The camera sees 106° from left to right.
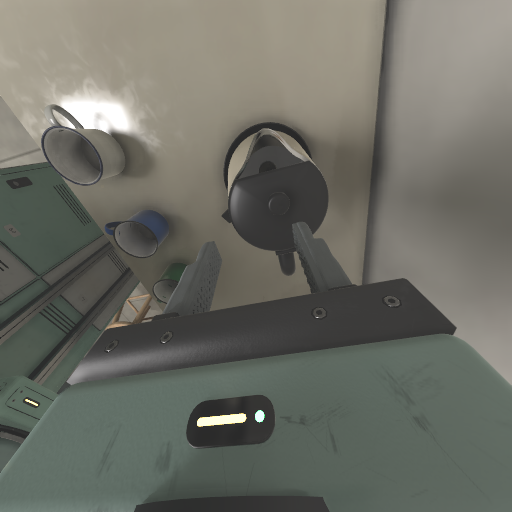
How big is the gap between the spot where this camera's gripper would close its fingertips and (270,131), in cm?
11.8

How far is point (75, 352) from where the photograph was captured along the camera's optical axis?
1.981 feet

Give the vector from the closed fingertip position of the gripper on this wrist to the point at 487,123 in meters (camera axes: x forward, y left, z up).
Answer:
(0.048, -0.244, 0.129)

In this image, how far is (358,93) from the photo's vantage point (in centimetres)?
33.6

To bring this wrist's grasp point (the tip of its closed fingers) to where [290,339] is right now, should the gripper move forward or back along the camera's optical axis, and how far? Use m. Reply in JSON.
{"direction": "back", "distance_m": 0.099}

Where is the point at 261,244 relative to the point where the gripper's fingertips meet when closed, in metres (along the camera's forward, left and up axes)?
(0.095, -0.008, 0.005)

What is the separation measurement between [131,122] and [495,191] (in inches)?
21.35

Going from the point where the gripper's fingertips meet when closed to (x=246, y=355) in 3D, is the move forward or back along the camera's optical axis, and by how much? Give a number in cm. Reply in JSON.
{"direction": "back", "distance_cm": 10.0}

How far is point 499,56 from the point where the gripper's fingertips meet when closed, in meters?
0.29

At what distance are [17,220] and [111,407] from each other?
2.636 feet

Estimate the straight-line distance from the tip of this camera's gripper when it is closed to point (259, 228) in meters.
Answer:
0.08

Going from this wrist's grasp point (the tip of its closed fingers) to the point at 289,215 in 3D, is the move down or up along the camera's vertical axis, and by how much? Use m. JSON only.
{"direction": "up", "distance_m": 0.037}

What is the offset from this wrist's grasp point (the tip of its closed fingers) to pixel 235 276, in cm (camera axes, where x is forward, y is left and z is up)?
(40.6, 5.9, -7.0)

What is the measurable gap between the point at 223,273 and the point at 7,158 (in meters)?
1.56

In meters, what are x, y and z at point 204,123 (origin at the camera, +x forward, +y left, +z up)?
(0.357, 0.096, 0.248)

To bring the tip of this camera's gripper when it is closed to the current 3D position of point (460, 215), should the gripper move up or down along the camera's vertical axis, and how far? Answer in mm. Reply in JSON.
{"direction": "up", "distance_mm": 43}

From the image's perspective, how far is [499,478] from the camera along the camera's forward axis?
2.7 centimetres

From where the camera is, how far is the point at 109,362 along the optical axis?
61 mm

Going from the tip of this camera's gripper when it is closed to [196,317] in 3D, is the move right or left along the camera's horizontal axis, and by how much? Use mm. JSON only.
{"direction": "left", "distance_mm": 21}

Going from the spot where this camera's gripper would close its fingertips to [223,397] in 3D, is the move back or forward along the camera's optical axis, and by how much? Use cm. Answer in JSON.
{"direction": "back", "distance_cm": 10.8}
